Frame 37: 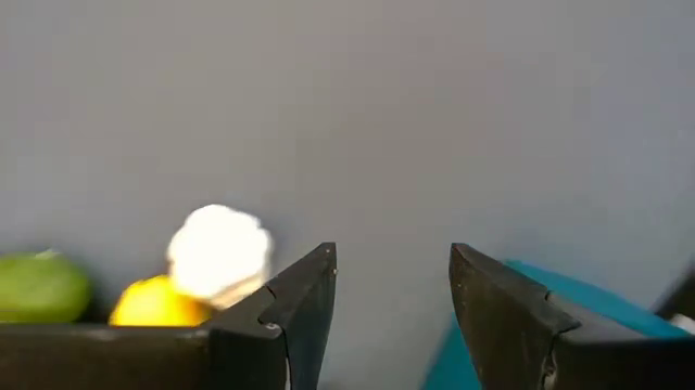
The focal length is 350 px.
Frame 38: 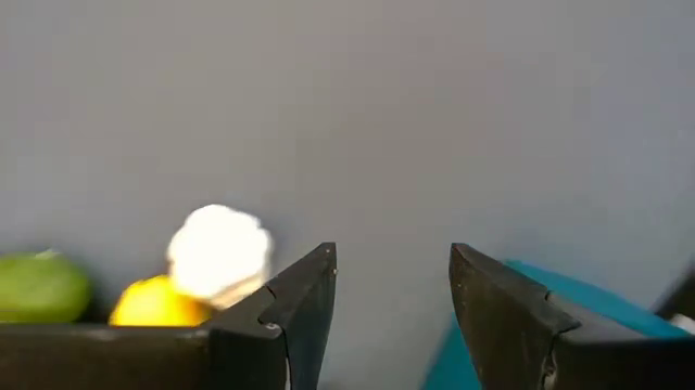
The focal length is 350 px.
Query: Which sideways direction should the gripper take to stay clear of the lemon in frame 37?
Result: Right
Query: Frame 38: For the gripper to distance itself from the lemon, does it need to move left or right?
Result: Right
